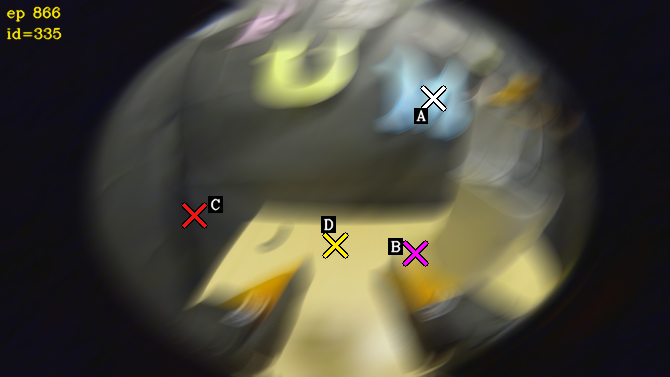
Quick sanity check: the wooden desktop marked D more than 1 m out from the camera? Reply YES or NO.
NO.

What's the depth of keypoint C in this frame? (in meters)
Approx. 0.751 m.

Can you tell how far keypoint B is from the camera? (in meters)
Approx. 0.433 m.

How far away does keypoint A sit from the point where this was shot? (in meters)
Approx. 0.465 m.

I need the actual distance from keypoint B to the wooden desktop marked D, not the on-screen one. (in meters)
Approx. 0.245 m.

